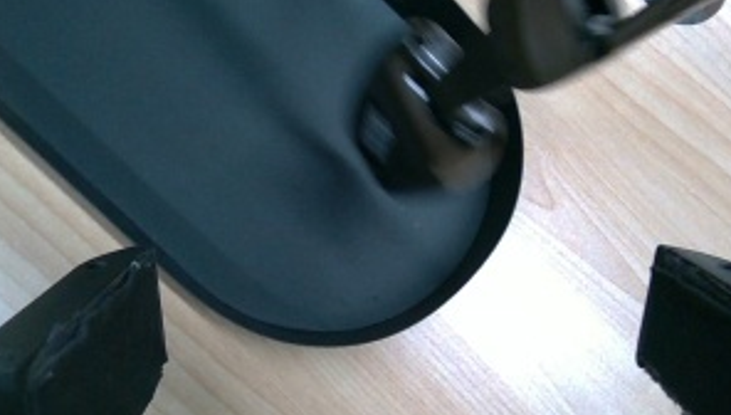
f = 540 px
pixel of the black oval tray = (201, 127)
